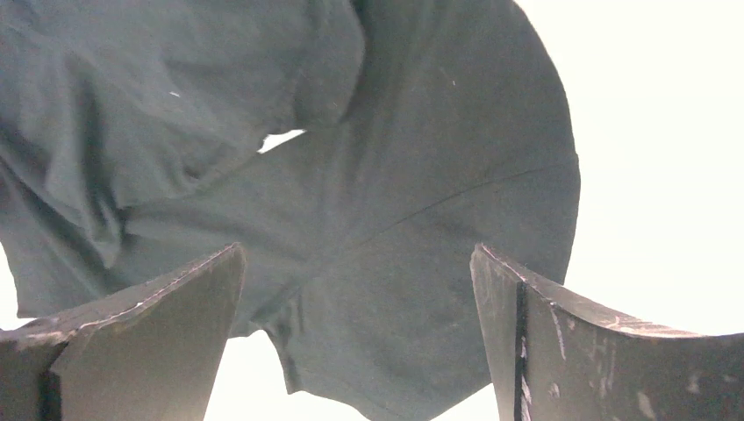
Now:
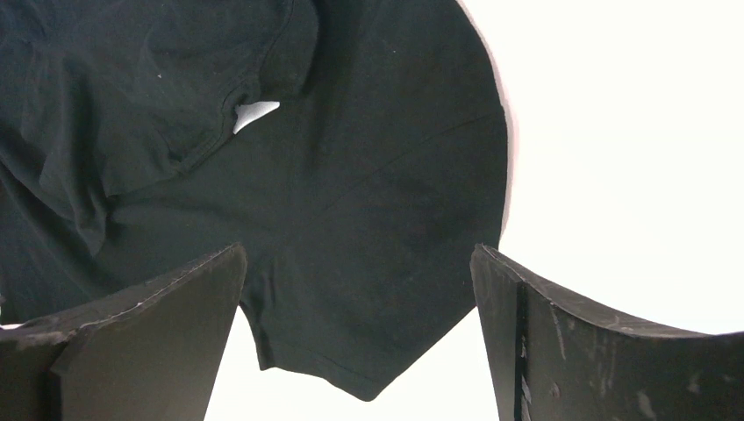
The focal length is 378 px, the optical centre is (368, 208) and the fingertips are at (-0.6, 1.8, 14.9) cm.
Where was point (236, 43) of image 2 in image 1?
[264, 62]
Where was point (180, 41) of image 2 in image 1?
[198, 54]
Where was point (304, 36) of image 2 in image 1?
[346, 58]
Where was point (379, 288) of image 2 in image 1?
[418, 330]
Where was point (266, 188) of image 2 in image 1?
[294, 215]
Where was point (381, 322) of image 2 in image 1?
[419, 363]
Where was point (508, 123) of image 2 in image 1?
[582, 174]
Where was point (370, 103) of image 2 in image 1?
[419, 137]
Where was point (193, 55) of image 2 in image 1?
[214, 73]
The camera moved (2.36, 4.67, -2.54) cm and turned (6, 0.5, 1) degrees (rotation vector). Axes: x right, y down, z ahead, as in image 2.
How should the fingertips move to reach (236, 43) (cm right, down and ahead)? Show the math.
In image 1: (264, 62)
Lens distortion: small
Without the rotation = (264, 62) rotated by (-6, -0.5, -1) degrees = (262, 107)
Parallax in y = 107 - 43 = 64 px
Pixels from centre = 107 - 208 = -101 px
Depth = (focal length * move down - pixels from centre * move ahead) / parallax = (378 * 4.67 - (-101) * (-2.54)) / 64 = (1765.26 - 256.54) / 64 = 1508.72 / 64 = 23.6 cm
Right of the camera = (x - centre x) * depth / focal length = (236 - 368) * 23.6 / 378 = -8.2 cm
Down from the camera = (y - centre y) * depth / focal length = (43 - 208) * 23.6 / 378 = -10.3 cm
Offset = (right, down, depth) - fingertips = (-8.2, -10.3, 23.6) - (-0.6, 1.8, 14.9) = (-7.6, -12.1, 8.7) cm
Would closing now pinch that exact spot? no
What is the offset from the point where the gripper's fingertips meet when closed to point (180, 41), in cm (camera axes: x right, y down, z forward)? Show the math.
In image 1: (198, 54)
Lens distortion: small
Without the rotation = (198, 54) rotated by (-6, -0.5, -1) degrees = (198, 101)
Parallax in y = 101 - 41 = 60 px
Pixels from centre = 101 - 208 = -107 px
Depth = (focal length * move down - pixels from centre * move ahead) / parallax = (378 * 4.67 - (-107) * (-2.54)) / 60 = (1765.26 - 271.78) / 60 = 1493.48 / 60 = 24.9 cm
Right of the camera ~ -12.5 cm
Down from the camera ~ -11.2 cm
Offset = (right, down, depth) - fingertips = (-12.5, -11.2, 24.9) - (-0.6, 1.8, 14.9) = (-11.9, -13.0, 10.0) cm
Would closing now pinch that exact spot? no
